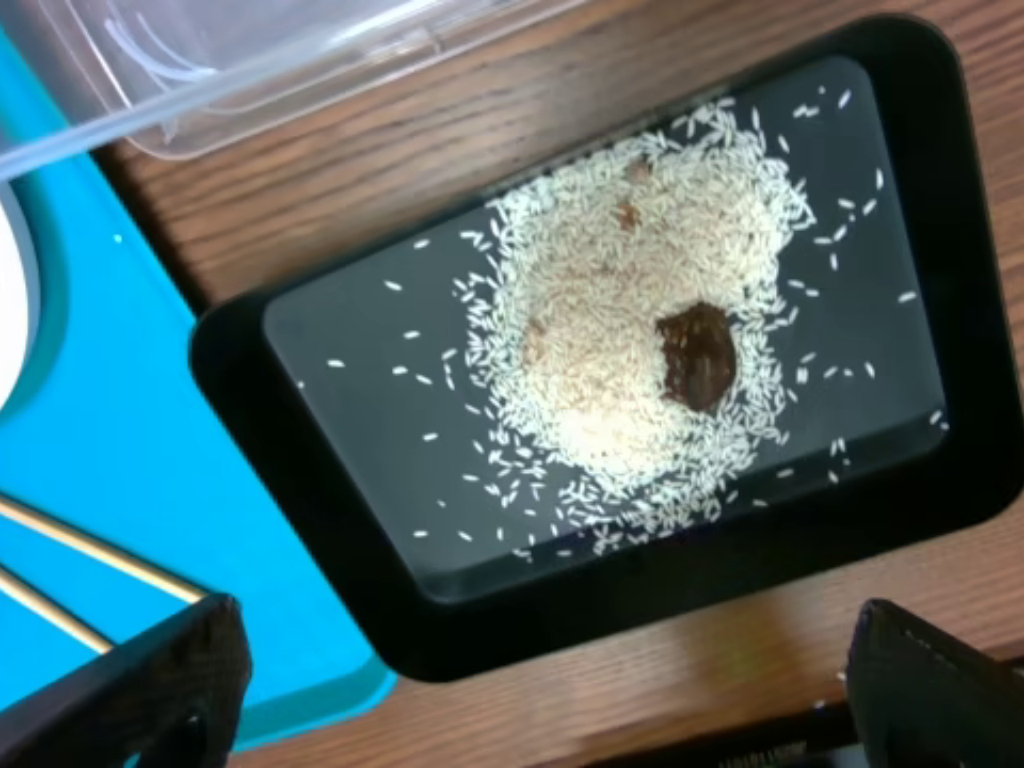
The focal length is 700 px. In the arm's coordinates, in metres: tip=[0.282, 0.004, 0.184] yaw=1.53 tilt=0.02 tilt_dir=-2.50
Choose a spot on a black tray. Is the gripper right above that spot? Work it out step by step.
Black tray: pixel (461, 609)
Going straight down, the gripper lands at: (554, 274)
Gap right in the image ≈ -0.042 m
Gap up in the image ≈ -0.163 m
Image right, in the arm's axes = (cos(yaw), sin(yaw)) = (cos(1.53), sin(1.53)) = (0.041, 0.999)
Image up, in the arm's axes = (-sin(yaw), cos(yaw)) = (-0.999, 0.041)
Move = gap right × image right + gap up × image up = -0.042 × (0.041, 0.999) + (-0.163) × (-0.999, 0.041) = (0.161, -0.049) m
Goal = tip + move = (0.282, 0.004) + (0.161, -0.049) = (0.443, -0.045) m
Length of the move = √(0.161² + (-0.049)²) = 0.168 m
Lined up (within 0.02 m)? 0.168 ≥ 0.02, so no
